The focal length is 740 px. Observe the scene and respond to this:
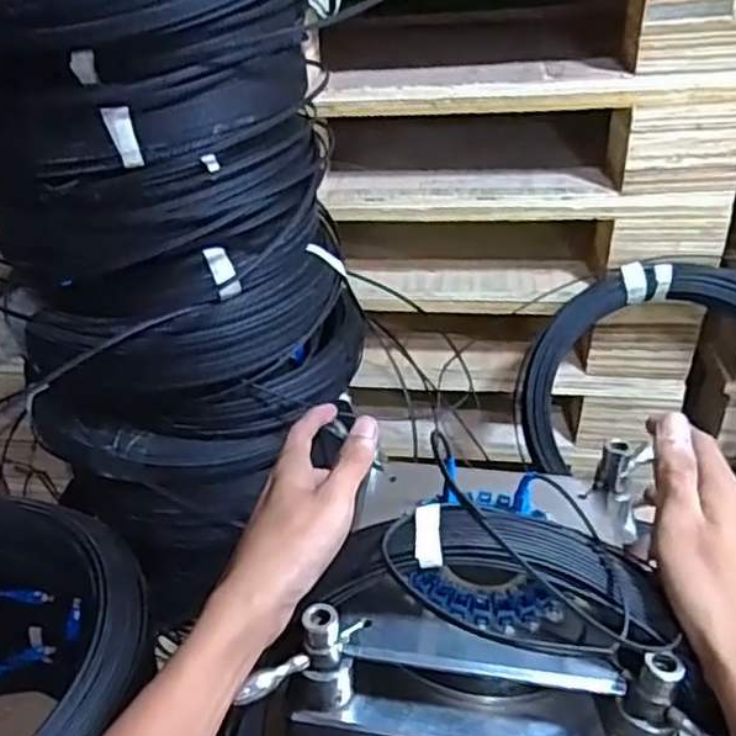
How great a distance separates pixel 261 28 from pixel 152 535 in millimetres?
495

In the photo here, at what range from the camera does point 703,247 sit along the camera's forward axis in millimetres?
891

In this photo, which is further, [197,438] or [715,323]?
[715,323]

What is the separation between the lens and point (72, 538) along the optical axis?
0.52 m

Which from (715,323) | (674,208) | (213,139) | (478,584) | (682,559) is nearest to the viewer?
(682,559)

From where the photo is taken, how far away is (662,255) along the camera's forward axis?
89.9cm

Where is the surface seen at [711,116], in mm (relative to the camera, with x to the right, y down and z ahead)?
(354, -260, 822)

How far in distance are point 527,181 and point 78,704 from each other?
74.5 centimetres

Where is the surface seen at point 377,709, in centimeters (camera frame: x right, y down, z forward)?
(0.5, 20.0, 42.3)

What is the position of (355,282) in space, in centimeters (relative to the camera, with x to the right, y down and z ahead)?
(-1.9, -10.9, 97.5)

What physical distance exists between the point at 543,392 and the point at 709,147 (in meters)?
0.31

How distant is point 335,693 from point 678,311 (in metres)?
0.70

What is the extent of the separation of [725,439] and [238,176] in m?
0.72

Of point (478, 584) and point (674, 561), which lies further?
point (478, 584)

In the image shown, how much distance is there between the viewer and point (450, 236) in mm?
1057

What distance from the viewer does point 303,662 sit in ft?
1.32

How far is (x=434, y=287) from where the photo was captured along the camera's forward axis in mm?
960

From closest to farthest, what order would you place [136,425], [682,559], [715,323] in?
[682,559] → [136,425] → [715,323]

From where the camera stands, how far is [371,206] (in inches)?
34.78

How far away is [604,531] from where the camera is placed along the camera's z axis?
1.689ft

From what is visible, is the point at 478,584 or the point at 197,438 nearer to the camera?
the point at 478,584

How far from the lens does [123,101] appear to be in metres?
0.54

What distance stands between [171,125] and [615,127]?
53.4cm
